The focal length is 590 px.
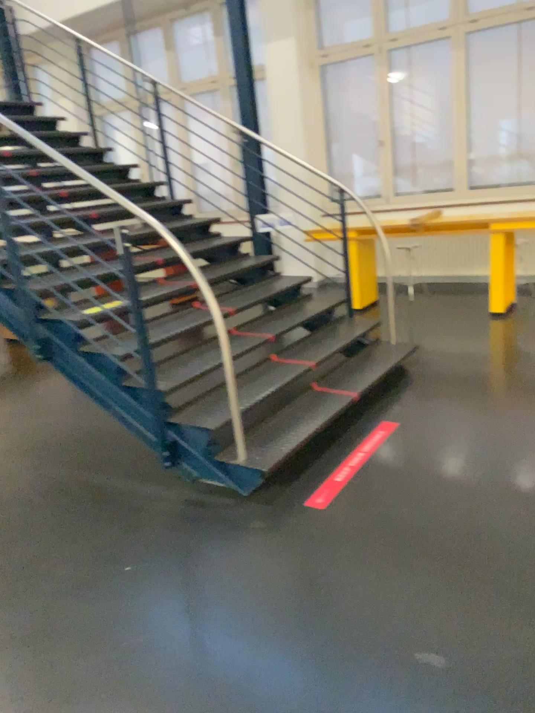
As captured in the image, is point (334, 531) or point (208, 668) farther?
point (334, 531)

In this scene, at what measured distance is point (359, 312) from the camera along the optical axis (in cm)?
481

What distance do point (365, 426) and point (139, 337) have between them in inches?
57.2

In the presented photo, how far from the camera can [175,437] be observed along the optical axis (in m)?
3.07

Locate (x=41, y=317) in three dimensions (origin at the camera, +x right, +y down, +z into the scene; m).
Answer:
(-1.33, -0.19, 3.48)

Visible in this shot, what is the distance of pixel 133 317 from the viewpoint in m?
2.95

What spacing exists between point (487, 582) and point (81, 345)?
93.3 inches

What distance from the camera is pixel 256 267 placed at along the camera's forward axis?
15.3 ft

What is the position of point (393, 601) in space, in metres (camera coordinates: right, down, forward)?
(0.45, 0.91, 2.10)

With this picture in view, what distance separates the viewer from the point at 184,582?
7.64 ft

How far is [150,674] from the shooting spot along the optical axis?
189 cm

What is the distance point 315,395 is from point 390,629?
5.78 ft

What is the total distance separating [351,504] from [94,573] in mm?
1166

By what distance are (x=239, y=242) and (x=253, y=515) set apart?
8.83 feet

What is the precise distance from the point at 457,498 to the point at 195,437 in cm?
130

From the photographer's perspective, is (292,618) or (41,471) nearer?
(292,618)

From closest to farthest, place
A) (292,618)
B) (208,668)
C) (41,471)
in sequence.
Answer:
1. (208,668)
2. (292,618)
3. (41,471)

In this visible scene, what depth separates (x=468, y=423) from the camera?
3.38 m

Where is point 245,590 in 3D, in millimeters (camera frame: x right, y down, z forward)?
(-80, 925, 2240)

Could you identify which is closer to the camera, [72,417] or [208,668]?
[208,668]

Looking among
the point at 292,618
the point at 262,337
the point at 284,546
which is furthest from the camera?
the point at 262,337

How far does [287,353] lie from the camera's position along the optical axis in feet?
13.0

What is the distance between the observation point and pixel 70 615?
87.6 inches
